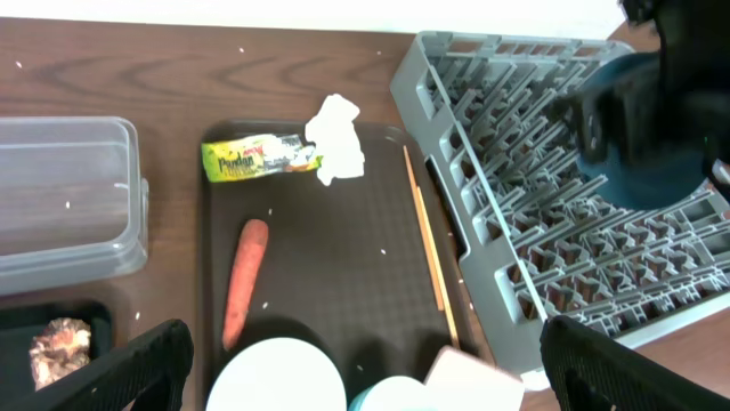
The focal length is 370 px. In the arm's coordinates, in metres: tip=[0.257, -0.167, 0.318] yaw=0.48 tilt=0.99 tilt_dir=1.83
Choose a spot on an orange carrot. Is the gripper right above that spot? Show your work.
Orange carrot: at (254, 234)
Spot straight below the gripper: (266, 386)
Error right in the picture ≈ -0.031 m
Error up in the picture ≈ 0.148 m
Picture right, in the arm's axes = (cos(yaw), sin(yaw)) = (cos(0.48), sin(0.48)) = (0.887, 0.462)
Picture up, in the arm's axes = (-sin(yaw), cos(yaw)) = (-0.462, 0.887)
Move = error right × picture right + error up × picture up = -0.031 × (0.887, 0.462) + 0.148 × (-0.462, 0.887) = (-0.096, 0.117) m
Target = tip + move = (0.257, -0.167) + (-0.096, 0.117) = (0.161, -0.050) m
Distance to move = √((-0.096)² + 0.117²) = 0.151 m
Lined up (within 0.02 m)? 0.151 ≥ 0.02, so no
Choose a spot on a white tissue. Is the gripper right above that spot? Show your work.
White tissue: at (331, 127)
Spot straight below the gripper: (266, 386)
Error right in the picture ≈ 0.044 m
Error up in the picture ≈ 0.319 m
Picture right, in the arm's axes = (cos(yaw), sin(yaw)) = (cos(0.48), sin(0.48)) = (0.887, 0.462)
Picture up, in the arm's axes = (-sin(yaw), cos(yaw)) = (-0.462, 0.887)
Move = error right × picture right + error up × picture up = 0.044 × (0.887, 0.462) + 0.319 × (-0.462, 0.887) = (-0.108, 0.303) m
Target = tip + move = (0.257, -0.167) + (-0.108, 0.303) = (0.149, 0.136) m
Distance to move = √((-0.108)² + 0.303²) = 0.322 m
Lined up (within 0.02 m)? 0.322 ≥ 0.02, so no
